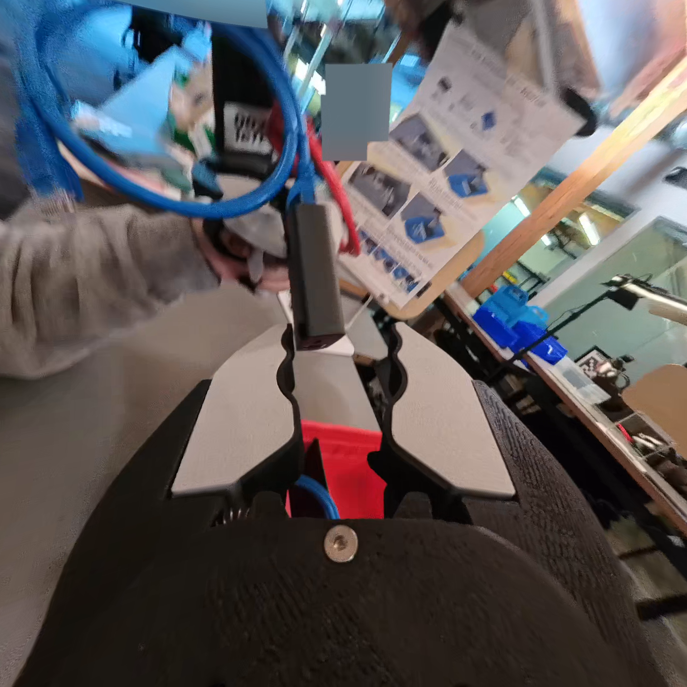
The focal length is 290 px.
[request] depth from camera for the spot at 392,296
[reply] 58.8 cm from the camera.
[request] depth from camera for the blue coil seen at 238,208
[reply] 13.3 cm from the camera.
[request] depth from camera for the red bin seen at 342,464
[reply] 40.0 cm from the camera.
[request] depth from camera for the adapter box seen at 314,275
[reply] 12.3 cm from the camera.
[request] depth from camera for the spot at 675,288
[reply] 305.6 cm from the camera.
